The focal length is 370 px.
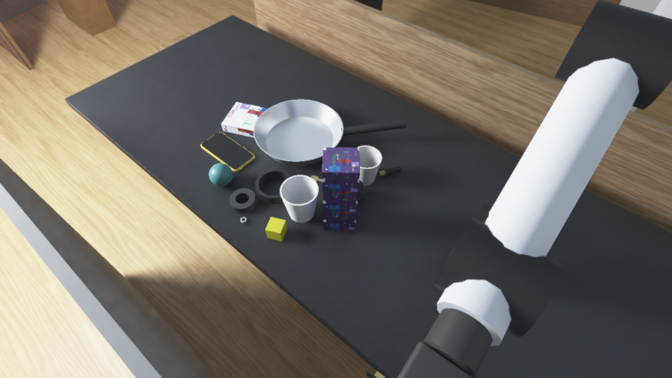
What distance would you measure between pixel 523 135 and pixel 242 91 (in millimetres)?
856

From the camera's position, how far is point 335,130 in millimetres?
1031

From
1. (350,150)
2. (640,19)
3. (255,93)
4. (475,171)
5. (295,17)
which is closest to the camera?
(640,19)

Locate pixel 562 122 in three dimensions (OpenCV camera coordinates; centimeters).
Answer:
(25.7, -7.5, 42.3)

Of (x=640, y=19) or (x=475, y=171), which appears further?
(x=475, y=171)

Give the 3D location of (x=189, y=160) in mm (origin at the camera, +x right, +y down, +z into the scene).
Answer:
(-387, -74, 984)

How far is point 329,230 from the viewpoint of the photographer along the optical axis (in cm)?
85.4

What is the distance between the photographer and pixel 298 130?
105.2 cm

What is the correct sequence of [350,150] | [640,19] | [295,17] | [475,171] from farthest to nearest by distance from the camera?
[295,17] → [475,171] → [350,150] → [640,19]

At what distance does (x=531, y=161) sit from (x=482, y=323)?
19.2 centimetres

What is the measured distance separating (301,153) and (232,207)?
23.8 cm

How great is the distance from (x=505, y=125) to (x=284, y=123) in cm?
65.2

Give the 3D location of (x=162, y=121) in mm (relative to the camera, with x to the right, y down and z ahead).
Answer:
(-502, -196, 1078)

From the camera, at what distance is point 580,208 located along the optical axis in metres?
0.90

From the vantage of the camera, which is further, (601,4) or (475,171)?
(475,171)

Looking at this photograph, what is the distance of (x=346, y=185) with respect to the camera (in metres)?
0.72

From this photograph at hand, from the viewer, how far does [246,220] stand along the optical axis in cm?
86.7

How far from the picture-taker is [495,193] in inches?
36.40

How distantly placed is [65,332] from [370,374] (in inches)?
67.65

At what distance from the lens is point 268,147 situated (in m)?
1.01

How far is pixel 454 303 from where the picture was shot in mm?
395

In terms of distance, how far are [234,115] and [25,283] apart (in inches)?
57.04

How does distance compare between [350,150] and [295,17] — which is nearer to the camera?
[350,150]
